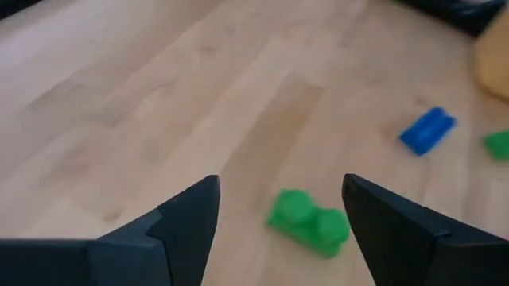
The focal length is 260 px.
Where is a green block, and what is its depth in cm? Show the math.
Pixel: (308, 221)
Opposite edges: (274, 202), (345, 240)
Apparent span = sqrt((345 - 274)^2 + (240 - 202)^2) = 81 px
Real span: about 6.1 cm
Depth = focal length * real span / apparent span = 260 * 6.1 / 81 = 19.6 cm
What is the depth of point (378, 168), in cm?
27.3
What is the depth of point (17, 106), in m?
0.24
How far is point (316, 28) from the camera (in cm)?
37.1
